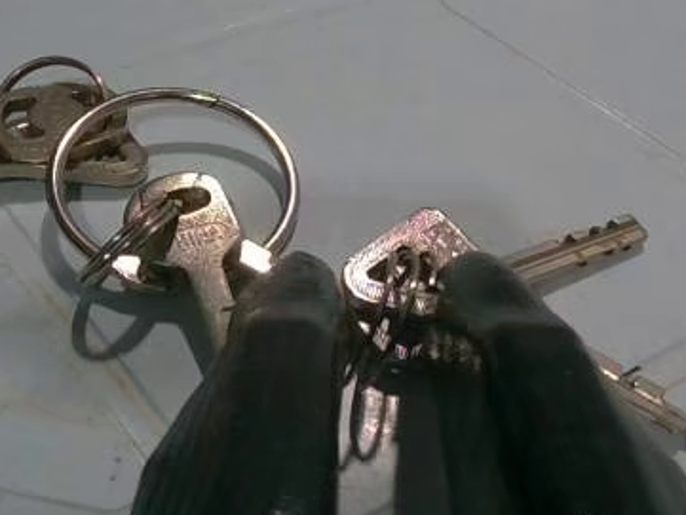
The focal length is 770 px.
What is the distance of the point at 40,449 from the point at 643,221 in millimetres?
100

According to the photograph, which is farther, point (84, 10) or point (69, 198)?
point (84, 10)

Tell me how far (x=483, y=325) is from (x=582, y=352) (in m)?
0.011

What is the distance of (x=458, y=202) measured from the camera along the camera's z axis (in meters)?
0.129

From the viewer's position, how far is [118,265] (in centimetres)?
10.8

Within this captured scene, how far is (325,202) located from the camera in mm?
125

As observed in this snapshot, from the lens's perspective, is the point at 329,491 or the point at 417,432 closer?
the point at 329,491

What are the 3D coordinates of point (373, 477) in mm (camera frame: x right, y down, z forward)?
(4, 27, 95)

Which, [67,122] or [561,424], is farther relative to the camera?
[67,122]

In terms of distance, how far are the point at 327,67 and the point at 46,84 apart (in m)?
0.052

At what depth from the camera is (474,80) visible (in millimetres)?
152

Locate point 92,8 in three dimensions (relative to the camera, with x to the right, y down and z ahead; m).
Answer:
(-0.052, -0.051, 0.156)

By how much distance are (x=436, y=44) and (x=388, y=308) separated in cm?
6.8

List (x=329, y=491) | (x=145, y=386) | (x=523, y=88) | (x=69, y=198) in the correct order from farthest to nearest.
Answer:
(x=523, y=88) > (x=69, y=198) > (x=145, y=386) > (x=329, y=491)

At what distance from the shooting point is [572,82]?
155 mm

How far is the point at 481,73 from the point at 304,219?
0.055 meters

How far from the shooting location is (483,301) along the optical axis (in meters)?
0.095

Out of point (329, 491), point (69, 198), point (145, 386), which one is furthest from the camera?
point (69, 198)

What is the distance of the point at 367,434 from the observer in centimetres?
11.0

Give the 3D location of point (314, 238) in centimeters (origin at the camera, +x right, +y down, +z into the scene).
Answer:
(-0.5, -0.3, 12.0)

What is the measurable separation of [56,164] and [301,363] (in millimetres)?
62

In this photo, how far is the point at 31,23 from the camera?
0.496ft

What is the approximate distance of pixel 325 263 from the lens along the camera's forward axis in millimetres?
118
